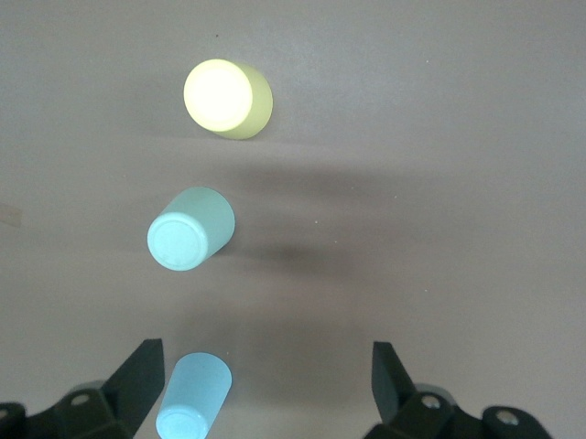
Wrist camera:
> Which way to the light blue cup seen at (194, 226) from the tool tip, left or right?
left
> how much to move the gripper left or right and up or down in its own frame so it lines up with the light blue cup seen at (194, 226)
left: 7.7 cm, then up: 3.7 cm
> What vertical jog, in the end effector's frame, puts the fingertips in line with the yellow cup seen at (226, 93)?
up: 14.7 cm
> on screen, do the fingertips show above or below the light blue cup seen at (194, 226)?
below
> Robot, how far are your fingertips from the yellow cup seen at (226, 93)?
20.7 cm
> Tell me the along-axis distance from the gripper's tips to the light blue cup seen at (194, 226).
15.6 cm
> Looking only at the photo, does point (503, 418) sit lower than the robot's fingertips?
yes
